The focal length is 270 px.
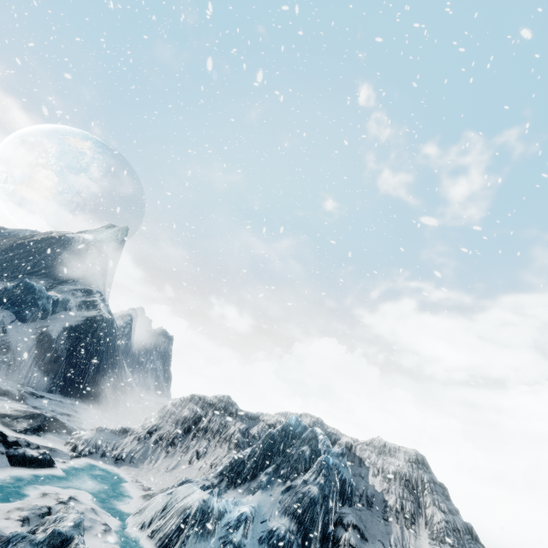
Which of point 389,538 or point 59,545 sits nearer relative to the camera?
point 59,545

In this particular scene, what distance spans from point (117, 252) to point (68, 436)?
54.3 meters

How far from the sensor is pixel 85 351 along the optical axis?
33562mm

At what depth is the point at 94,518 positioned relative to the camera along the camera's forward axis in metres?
8.20

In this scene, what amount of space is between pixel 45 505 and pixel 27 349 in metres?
28.8

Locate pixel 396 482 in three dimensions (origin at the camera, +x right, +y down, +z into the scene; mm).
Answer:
(6109, 10439, 13719)

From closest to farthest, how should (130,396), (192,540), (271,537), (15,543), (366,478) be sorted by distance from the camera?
(15,543)
(192,540)
(271,537)
(366,478)
(130,396)

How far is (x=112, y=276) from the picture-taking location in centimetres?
6125

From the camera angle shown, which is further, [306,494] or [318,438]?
[318,438]

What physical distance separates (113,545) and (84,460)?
26.3 ft

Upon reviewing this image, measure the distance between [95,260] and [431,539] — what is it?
197ft

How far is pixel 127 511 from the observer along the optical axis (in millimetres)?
10023

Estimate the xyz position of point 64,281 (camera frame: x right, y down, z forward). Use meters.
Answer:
(-34.57, 1.20, 45.25)

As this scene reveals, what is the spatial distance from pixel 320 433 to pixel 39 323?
34.8 metres

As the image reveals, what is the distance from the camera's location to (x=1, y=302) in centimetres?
3095

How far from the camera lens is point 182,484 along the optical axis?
1234 cm

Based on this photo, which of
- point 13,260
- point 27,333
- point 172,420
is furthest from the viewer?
point 13,260

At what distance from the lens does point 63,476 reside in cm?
1112

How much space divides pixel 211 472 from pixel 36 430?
9575mm

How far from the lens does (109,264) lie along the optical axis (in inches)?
2329

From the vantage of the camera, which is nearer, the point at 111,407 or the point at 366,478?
the point at 366,478

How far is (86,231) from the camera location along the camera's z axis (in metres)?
61.5

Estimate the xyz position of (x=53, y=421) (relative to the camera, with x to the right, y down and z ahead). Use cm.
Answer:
(-1287, 862, 1599)
